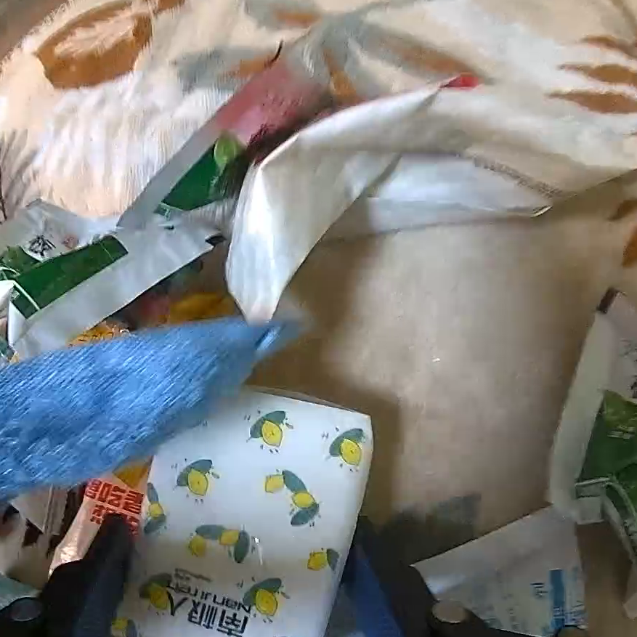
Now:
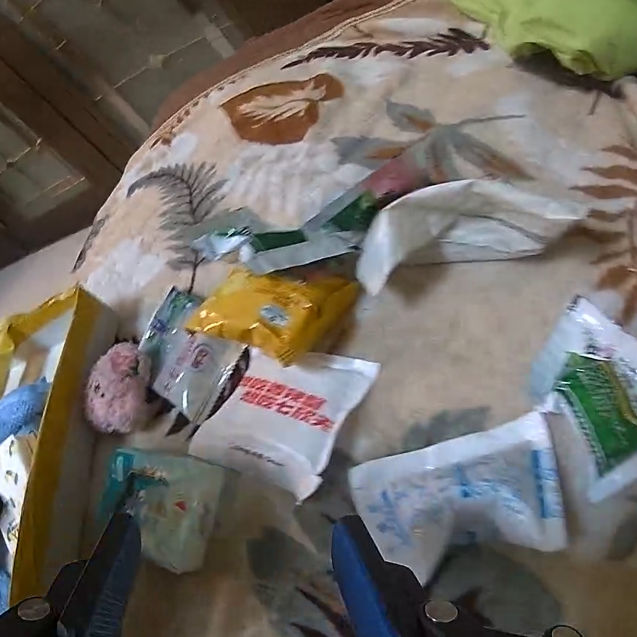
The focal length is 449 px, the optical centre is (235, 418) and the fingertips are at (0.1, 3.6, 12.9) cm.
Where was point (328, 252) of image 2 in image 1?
[166, 266]
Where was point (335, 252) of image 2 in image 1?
[180, 261]
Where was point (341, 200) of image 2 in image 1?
[184, 154]
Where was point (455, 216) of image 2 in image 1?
[394, 156]
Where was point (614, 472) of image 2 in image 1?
out of view
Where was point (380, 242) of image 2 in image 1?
[260, 226]
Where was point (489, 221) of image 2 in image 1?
[455, 161]
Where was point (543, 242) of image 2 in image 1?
[553, 196]
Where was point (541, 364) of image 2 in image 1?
[563, 420]
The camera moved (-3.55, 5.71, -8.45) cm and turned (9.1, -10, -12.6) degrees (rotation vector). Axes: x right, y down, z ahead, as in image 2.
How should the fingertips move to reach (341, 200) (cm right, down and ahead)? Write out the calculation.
Same point in image 1: (184, 154)
Lens distortion: too large to triangulate
Estimated depth ~ 20.0 cm
Right of the camera ~ 5.3 cm
Down from the camera ~ -10.8 cm
From the fingertips = (right, down, depth) - fingertips = (5.3, -10.8, 20.0) - (0.1, 3.6, 12.9) = (5.2, -14.4, 7.1) cm
Is that point where the fingertips would close? no
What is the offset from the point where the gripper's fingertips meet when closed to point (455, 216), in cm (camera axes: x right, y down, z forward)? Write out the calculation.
Same point in image 1: (394, 156)
Lens distortion: too large to triangulate
Estimated depth ~ 17.9 cm
Right of the camera ~ 10.5 cm
Down from the camera ~ -9.6 cm
From the fingertips = (right, down, depth) - fingertips = (10.5, -9.6, 17.9) - (0.1, 3.6, 12.9) = (10.4, -13.2, 5.0) cm
Is that point where the fingertips would close? no
